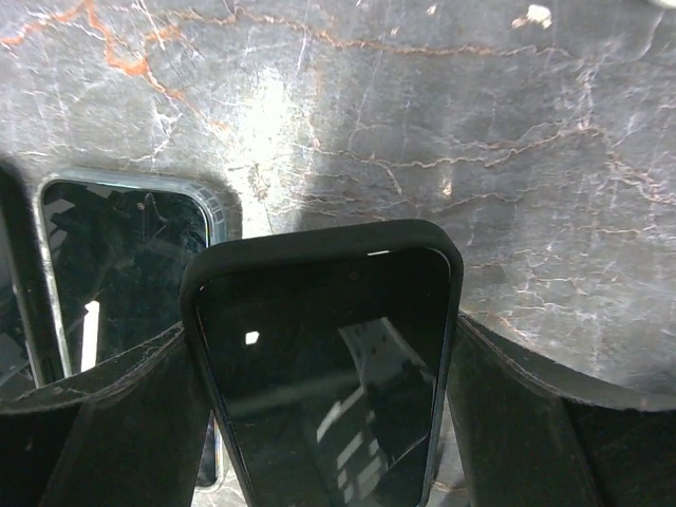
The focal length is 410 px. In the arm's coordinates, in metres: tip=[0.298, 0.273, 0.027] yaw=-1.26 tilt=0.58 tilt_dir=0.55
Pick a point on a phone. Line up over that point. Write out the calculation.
Phone: at (327, 359)
Where the gripper would land: (330, 312)
Gap right in the picture ≈ 0.004 m
Gap up in the picture ≈ 0.001 m
Picture right, in the arm's axes = (cos(yaw), sin(yaw)) = (cos(-1.26), sin(-1.26)) = (0.306, -0.952)
Picture up, in the arm's axes = (-sin(yaw), cos(yaw)) = (0.952, 0.306)
Move = gap right × picture right + gap up × picture up = 0.004 × (0.306, -0.952) + 0.001 × (0.952, 0.306) = (0.002, -0.004) m
Goal = tip + move = (0.298, 0.273) + (0.002, -0.004) = (0.300, 0.269) m
Distance to move = √(0.002² + (-0.004)²) = 0.004 m
Already lined up (within 0.02 m)? 0.004 < 0.02, so yes
